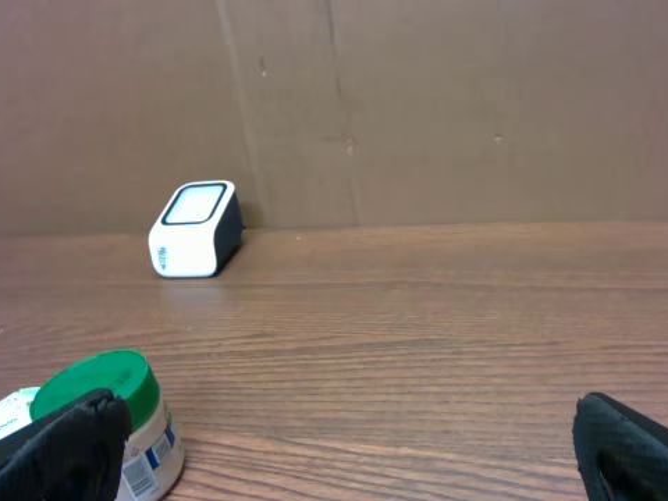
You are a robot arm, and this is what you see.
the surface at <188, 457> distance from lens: 32.4 centimetres.
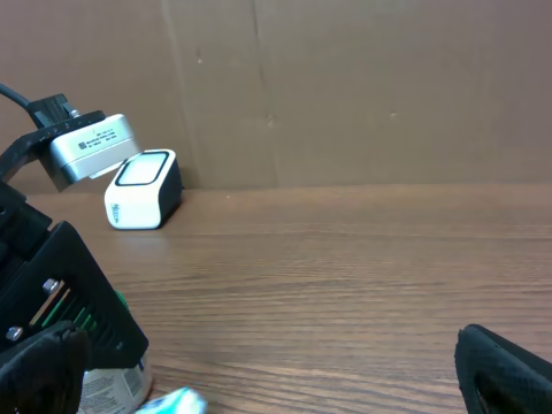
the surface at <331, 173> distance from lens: 62.1 centimetres.
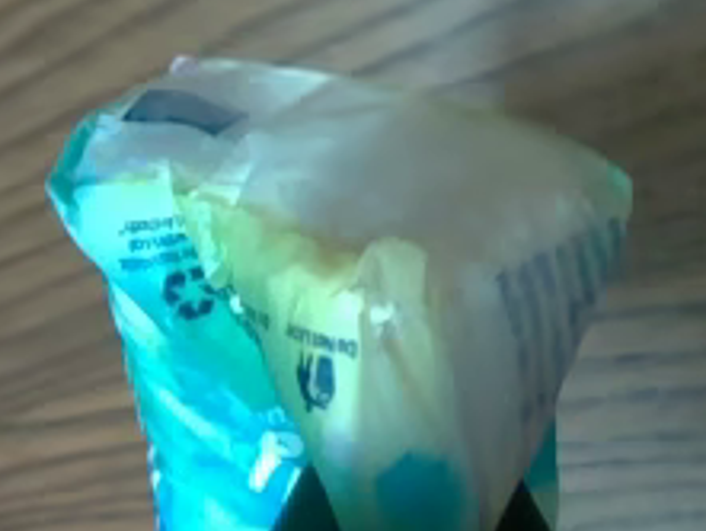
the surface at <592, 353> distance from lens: 21.2 centimetres.
